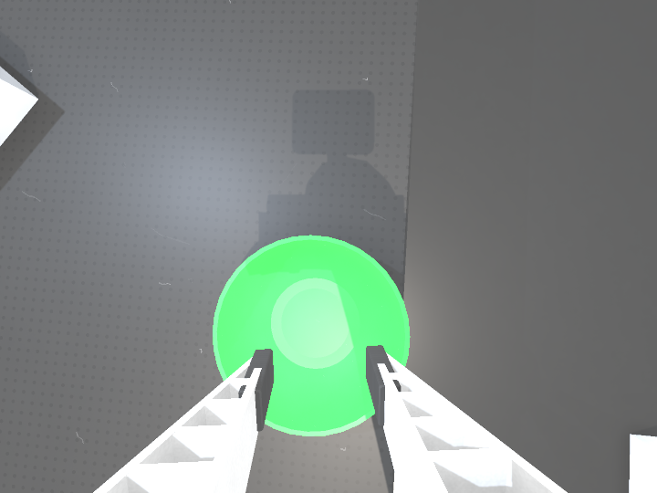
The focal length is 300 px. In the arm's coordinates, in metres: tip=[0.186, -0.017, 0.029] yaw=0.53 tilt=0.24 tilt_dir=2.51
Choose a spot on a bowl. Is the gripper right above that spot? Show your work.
Bowl: at (311, 329)
Going straight down, the gripper lands at: (332, 315)
Error right in the picture: about -0.016 m
Error up in the picture: about -0.010 m
Picture right, in the arm's axes = (cos(yaw), sin(yaw)) = (cos(0.53), sin(0.53)) = (0.863, 0.506)
Picture up, in the arm's axes = (-sin(yaw), cos(yaw)) = (-0.506, 0.863)
Move = error right * picture right + error up * picture up = -0.016 * (0.863, 0.506) + (-0.010) * (-0.506, 0.863) = (-0.009, -0.017) m
Target = tip + move = (0.186, -0.017) + (-0.009, -0.017) = (0.177, -0.034) m
Distance to move = sqrt((-0.009)^2 + (-0.017)^2) = 0.019 m
Lined up (within 0.02 m)? 0.019 < 0.02, so yes
